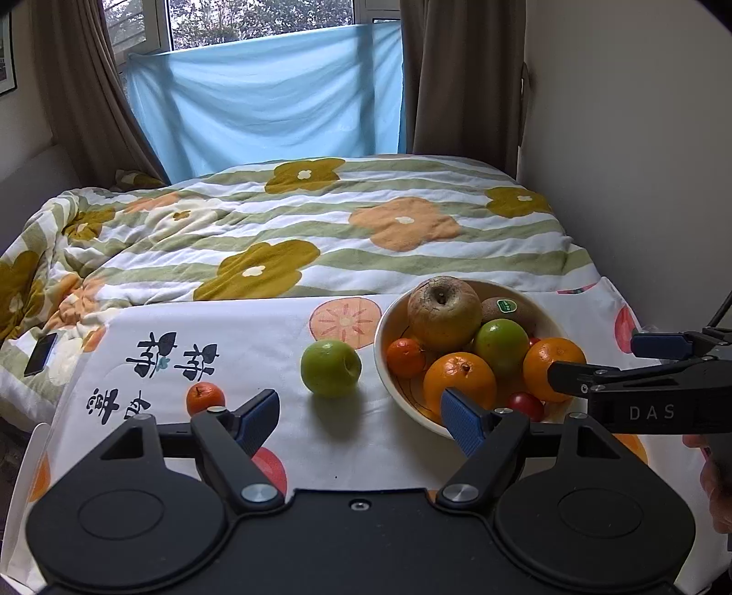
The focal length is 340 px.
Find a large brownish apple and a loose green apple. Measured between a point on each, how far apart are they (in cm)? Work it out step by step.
Large brownish apple: pixel (441, 314), depth ≈ 29.8 cm
Loose green apple: pixel (331, 366), depth ≈ 28.6 cm
Gap in the image plane ≈ 10.6 cm
Depth gap = 29.8 − 28.6 = 1.2 cm
Distance = √(gap in the image plane² + depth gap²) = √(10.6² + 1.2²) = 10.7 cm
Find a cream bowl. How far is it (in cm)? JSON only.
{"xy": [388, 366], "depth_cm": 30.5}
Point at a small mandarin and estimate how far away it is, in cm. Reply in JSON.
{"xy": [204, 397], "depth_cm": 28.1}
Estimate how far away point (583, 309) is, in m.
0.375
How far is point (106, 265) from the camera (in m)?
0.849
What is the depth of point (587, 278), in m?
0.652
